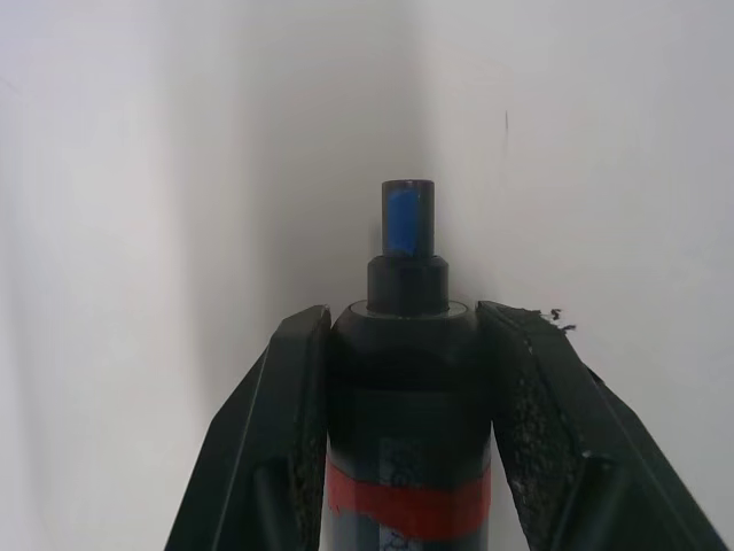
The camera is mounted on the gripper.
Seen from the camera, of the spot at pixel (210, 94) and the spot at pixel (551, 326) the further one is the spot at pixel (210, 94).
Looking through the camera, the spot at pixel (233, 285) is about 12 cm away.
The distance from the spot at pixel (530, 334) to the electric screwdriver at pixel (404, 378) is 2 cm.
